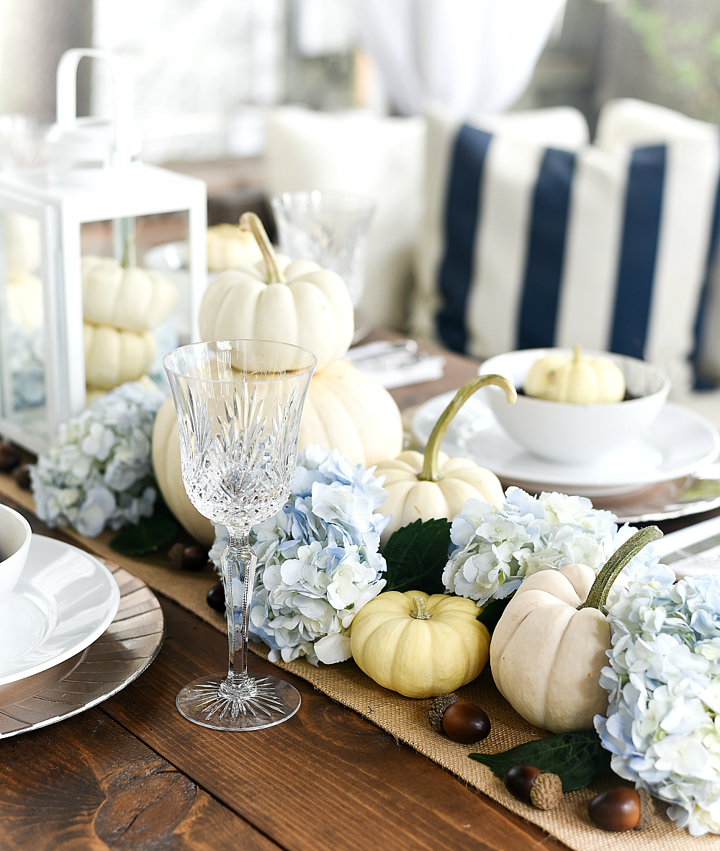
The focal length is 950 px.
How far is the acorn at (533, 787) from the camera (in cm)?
61.4
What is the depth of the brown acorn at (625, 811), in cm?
59.1
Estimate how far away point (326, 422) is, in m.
0.95
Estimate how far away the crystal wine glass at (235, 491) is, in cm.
70.9
